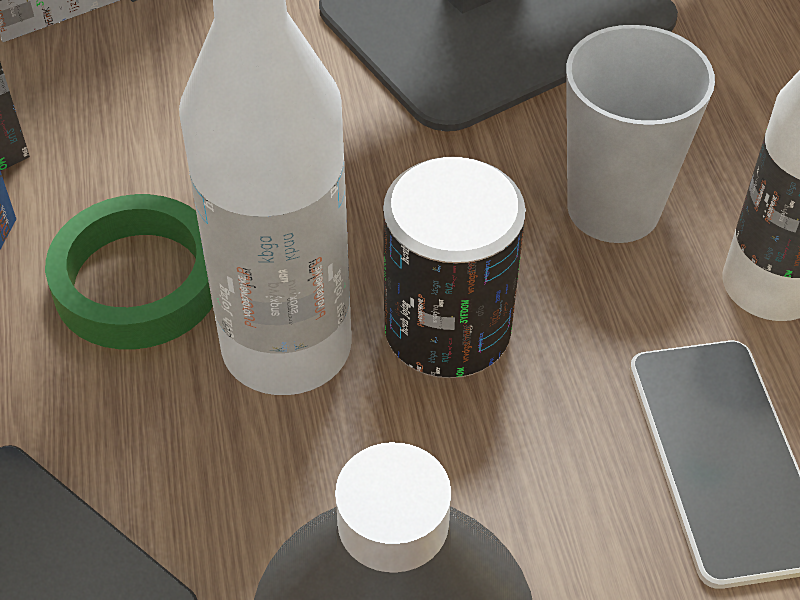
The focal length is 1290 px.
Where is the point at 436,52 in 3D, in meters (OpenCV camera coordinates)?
(0.025, -0.171, 0.896)

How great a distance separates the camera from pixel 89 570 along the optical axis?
2.142 ft

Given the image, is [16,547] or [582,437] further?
[582,437]

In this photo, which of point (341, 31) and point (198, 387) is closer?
point (198, 387)

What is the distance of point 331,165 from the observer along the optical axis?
0.613m

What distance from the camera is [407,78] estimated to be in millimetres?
879

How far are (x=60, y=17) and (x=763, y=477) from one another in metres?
0.579

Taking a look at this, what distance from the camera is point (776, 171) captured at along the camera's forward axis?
686 millimetres

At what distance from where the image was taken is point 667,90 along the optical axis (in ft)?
2.539

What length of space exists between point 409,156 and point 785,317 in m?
0.259

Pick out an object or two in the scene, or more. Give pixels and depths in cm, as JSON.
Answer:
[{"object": "can", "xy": [451, 265], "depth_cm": 65.5}, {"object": "cup", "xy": [625, 151], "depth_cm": 72.7}]

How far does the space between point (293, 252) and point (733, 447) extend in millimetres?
262

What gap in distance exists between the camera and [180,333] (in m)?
0.754

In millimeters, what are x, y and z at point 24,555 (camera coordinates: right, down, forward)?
(-191, 130, 658)

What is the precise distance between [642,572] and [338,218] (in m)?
0.238

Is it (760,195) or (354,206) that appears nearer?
(760,195)

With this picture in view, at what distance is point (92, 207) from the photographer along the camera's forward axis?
785 mm

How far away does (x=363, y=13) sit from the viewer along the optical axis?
0.921m
